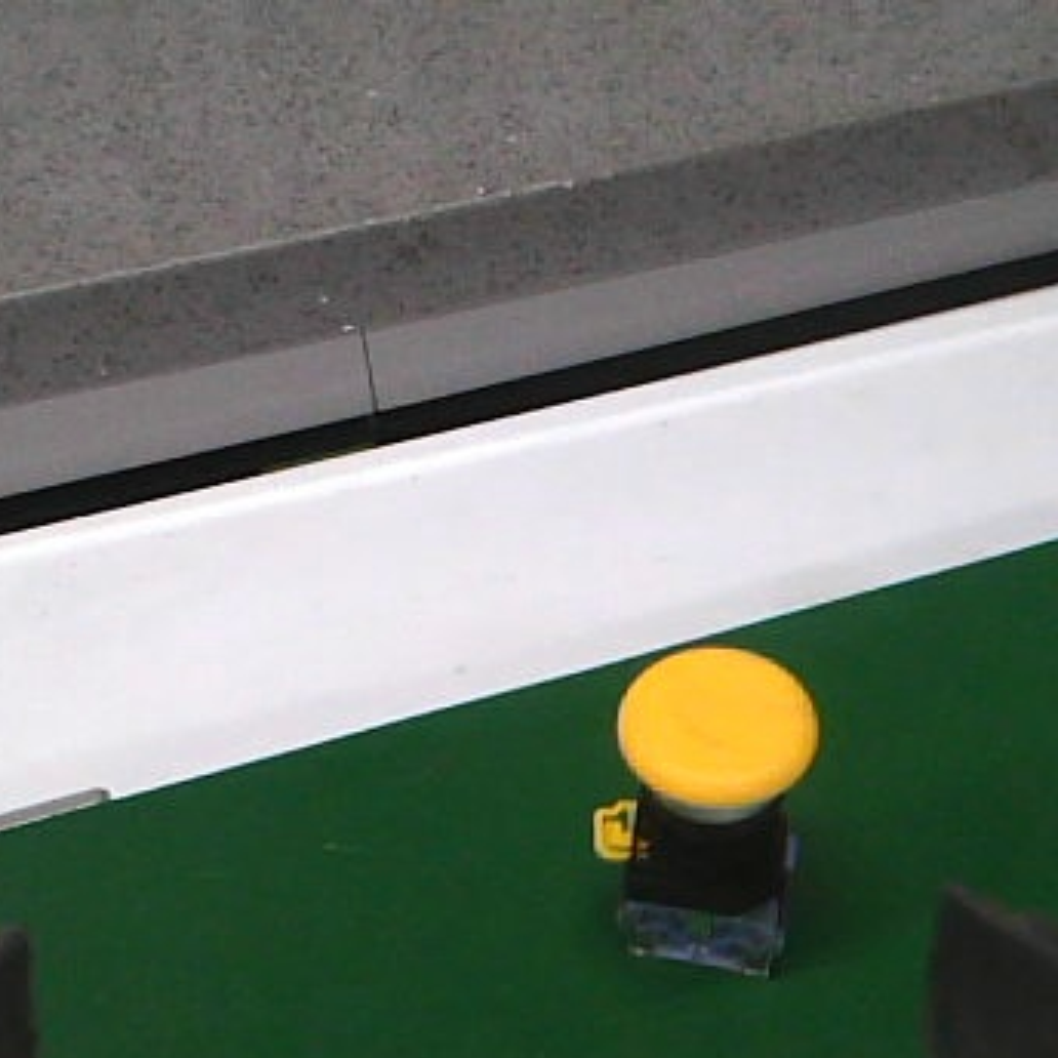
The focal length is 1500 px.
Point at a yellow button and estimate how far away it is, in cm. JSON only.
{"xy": [721, 724], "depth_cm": 28.9}
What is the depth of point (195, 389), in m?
0.53
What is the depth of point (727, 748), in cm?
28.6
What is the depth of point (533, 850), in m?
0.36
